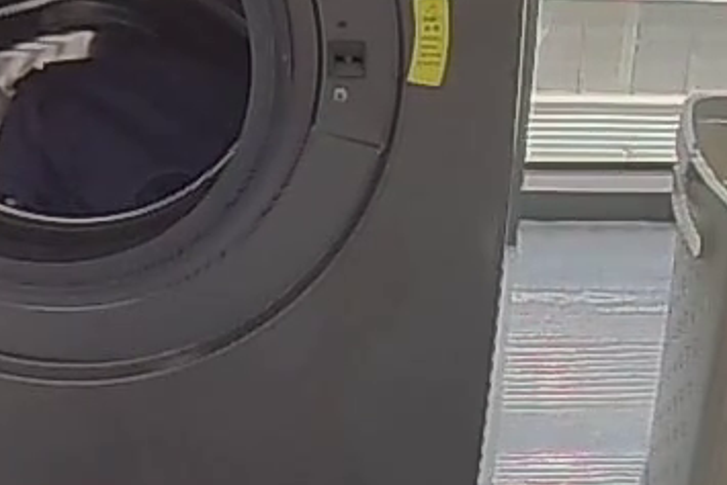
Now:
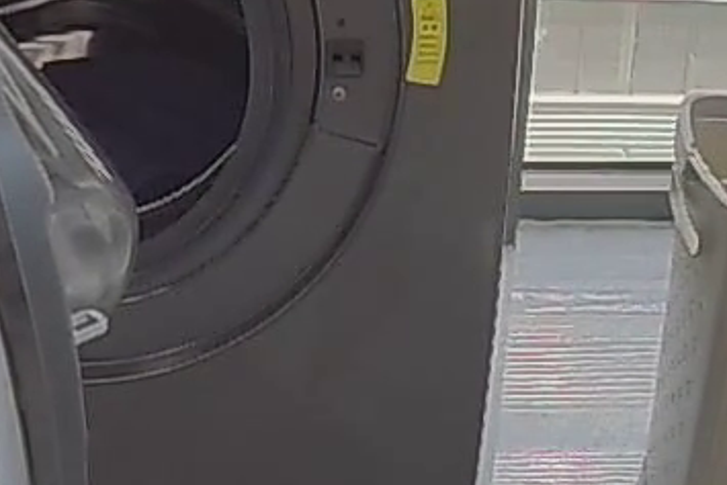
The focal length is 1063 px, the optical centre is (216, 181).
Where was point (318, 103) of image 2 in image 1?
[319, 104]
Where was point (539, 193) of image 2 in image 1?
[541, 194]
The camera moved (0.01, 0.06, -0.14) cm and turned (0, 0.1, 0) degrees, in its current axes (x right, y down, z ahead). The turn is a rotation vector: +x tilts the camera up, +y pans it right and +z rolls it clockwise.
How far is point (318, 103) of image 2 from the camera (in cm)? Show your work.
In image 1: (319, 104)
Lens distortion: small
Corrected for the turn = (319, 104) rotated by (0, -0.1, 0) degrees = (317, 104)
Disparity in x = 317 − 318 = -1 px, too small to triangulate
Depth ≈ 62.1 cm
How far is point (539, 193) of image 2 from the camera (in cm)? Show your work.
In image 1: (541, 194)
Lens distortion: too large to triangulate
Depth ≈ 139.4 cm
